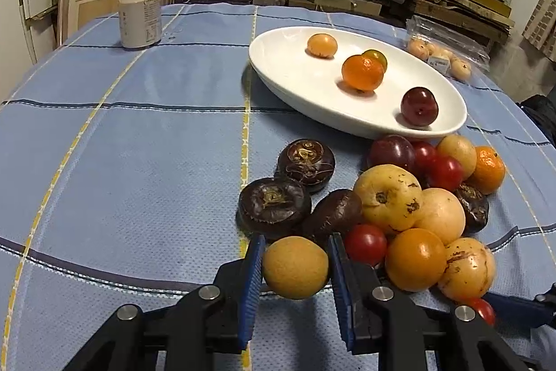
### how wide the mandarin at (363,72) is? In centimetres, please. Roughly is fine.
I'd say 5 centimetres.

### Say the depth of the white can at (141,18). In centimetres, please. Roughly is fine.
It's about 29 centimetres away.

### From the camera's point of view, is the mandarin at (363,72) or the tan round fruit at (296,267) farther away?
The mandarin is the more distant one.

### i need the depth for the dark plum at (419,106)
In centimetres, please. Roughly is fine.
25 centimetres from the camera.

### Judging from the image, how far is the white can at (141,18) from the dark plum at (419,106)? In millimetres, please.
366 millimetres or so.

